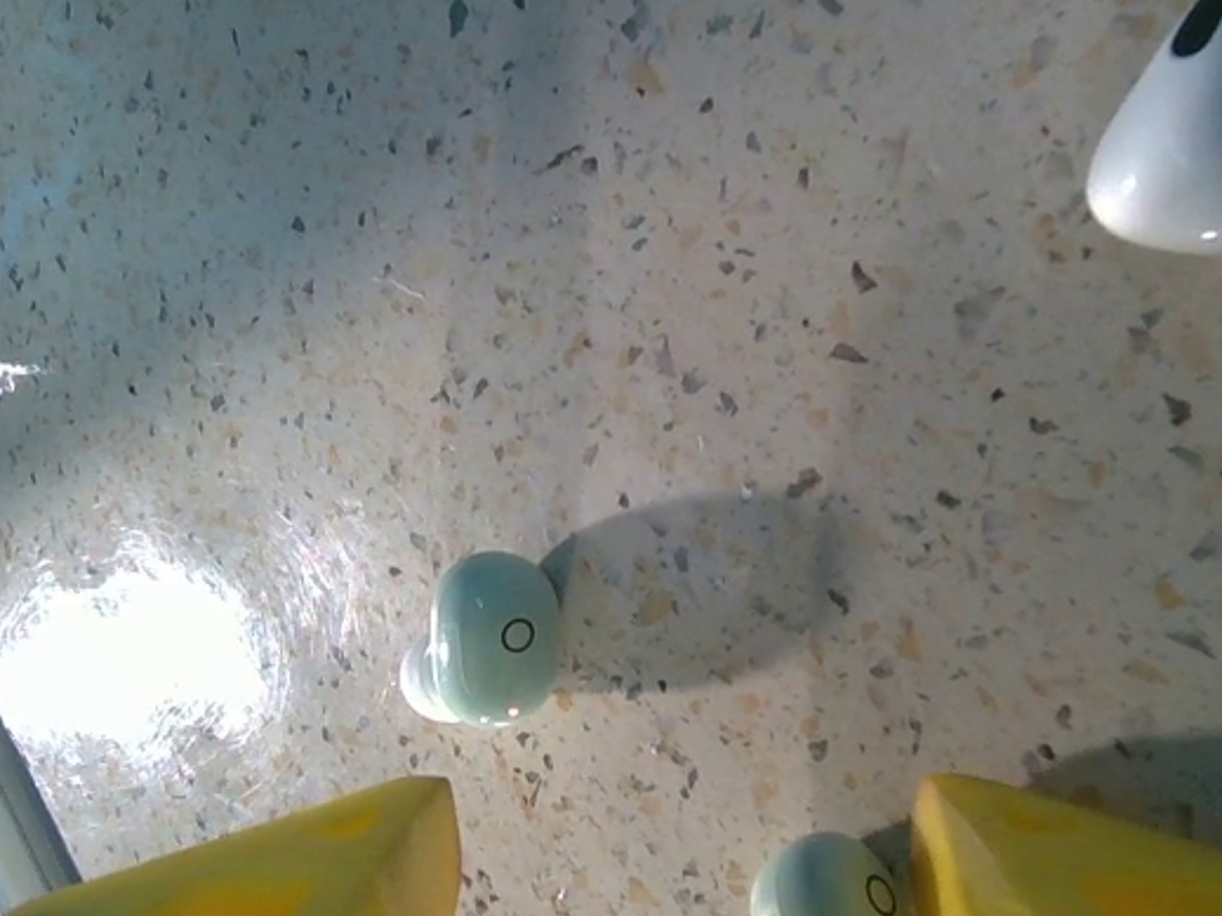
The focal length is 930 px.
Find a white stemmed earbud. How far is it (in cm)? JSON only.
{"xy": [486, 665], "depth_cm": 10.7}
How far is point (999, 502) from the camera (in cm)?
8.8
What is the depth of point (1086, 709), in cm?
8.6
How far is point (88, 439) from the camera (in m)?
0.173
